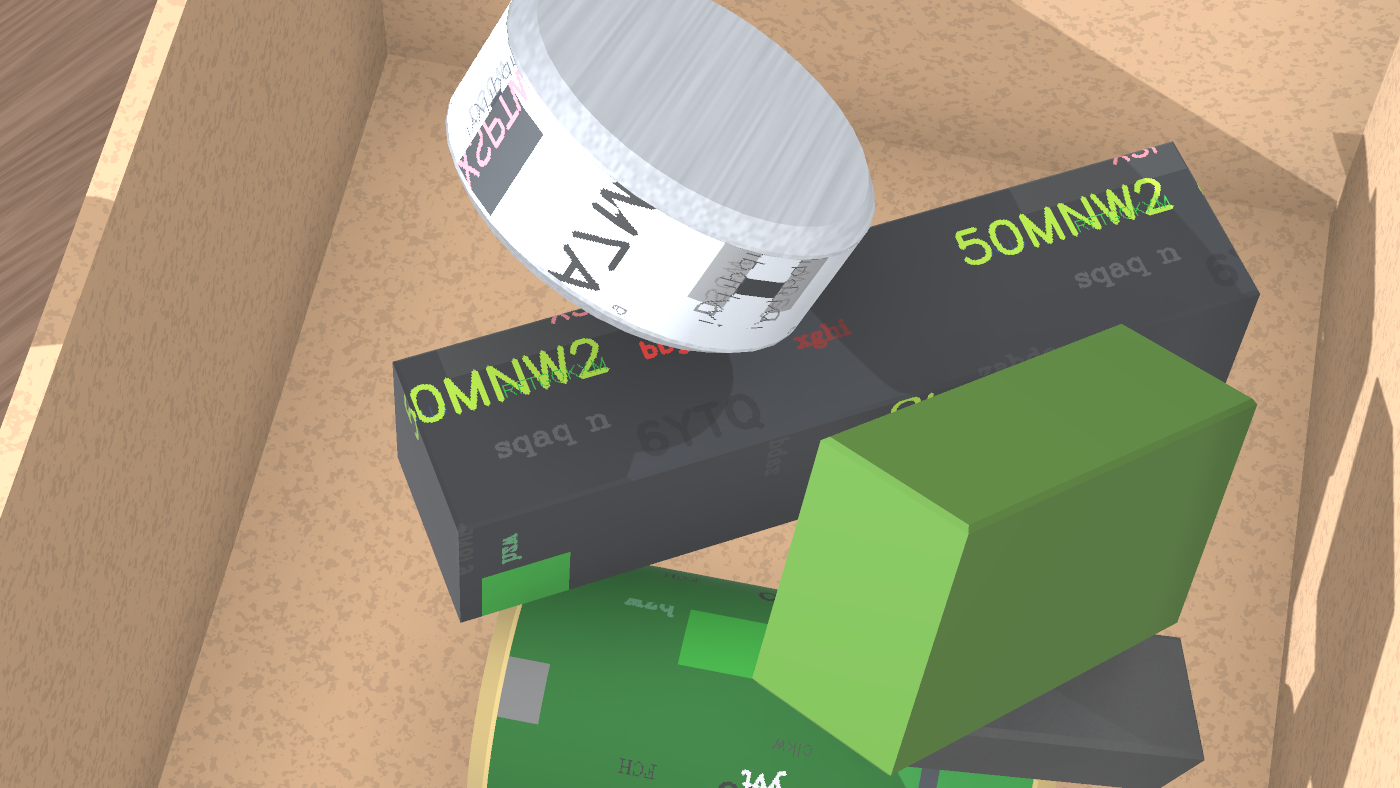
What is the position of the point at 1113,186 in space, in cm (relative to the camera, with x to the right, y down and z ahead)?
(9.0, -4.5, 64.6)

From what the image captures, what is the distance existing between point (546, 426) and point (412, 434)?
0.097 feet

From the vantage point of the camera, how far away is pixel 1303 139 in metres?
0.734

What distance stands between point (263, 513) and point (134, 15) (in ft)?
0.517

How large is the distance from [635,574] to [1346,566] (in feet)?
0.495

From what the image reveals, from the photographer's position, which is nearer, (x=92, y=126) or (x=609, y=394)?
(x=609, y=394)

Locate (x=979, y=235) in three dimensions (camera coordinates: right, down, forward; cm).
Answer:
(6.0, -3.4, 63.7)

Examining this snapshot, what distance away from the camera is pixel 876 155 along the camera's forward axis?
767 millimetres

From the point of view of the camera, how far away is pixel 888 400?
0.613 m

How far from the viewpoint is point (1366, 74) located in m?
0.707

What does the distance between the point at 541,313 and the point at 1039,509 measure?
0.240 meters

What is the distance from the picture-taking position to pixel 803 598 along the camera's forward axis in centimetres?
53.8

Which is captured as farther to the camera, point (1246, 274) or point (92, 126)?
point (92, 126)

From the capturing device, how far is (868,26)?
72.9cm

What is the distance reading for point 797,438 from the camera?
24.05 inches

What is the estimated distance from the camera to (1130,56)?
71.9 centimetres

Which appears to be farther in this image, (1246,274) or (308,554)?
(308,554)
